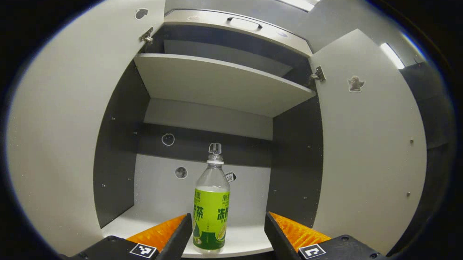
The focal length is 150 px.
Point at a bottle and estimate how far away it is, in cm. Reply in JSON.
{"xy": [211, 210], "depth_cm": 21.4}
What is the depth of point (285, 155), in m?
0.467
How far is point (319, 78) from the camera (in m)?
0.307
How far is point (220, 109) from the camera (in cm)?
50.8
